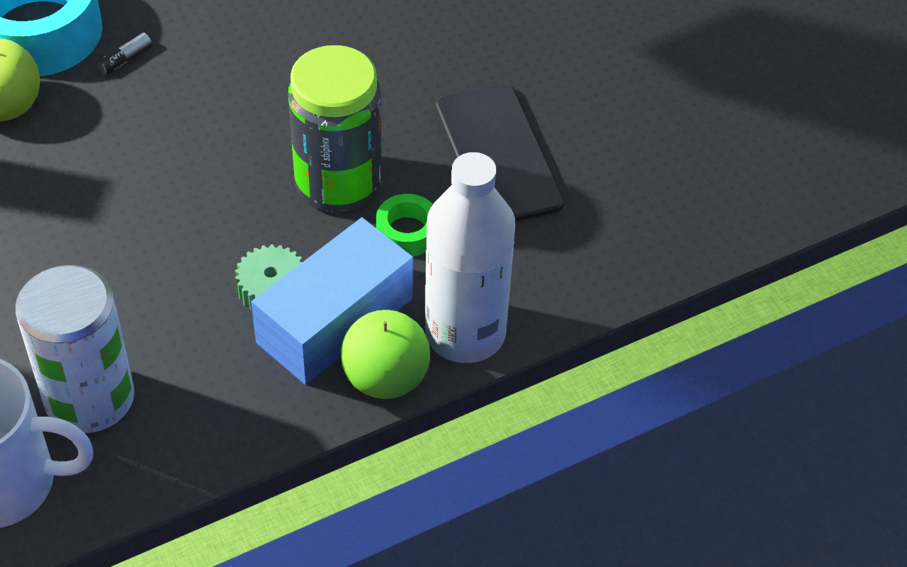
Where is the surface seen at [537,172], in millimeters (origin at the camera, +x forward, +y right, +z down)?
(1369, 69, -91)

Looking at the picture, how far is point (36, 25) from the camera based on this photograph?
1402 mm

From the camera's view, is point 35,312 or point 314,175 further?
point 314,175

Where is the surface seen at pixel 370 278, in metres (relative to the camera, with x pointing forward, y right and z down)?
(1.242, -0.061, -0.004)

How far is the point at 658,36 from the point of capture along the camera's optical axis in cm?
148.1

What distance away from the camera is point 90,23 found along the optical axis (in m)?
1.432

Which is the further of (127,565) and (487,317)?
(127,565)

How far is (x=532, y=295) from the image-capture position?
4.273 ft

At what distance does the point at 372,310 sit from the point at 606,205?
0.228 m

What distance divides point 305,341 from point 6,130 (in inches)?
14.43

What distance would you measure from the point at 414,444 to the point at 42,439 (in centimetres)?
108.5

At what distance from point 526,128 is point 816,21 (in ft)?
0.990

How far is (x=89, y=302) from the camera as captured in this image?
1.136 meters

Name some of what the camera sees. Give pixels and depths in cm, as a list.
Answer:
- can [76, 346]: 112.7 cm
- bottle [468, 264]: 116.6 cm

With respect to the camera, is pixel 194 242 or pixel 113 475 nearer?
pixel 113 475

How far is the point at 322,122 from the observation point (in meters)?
1.261

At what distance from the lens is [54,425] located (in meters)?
1.120

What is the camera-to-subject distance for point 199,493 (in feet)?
3.895
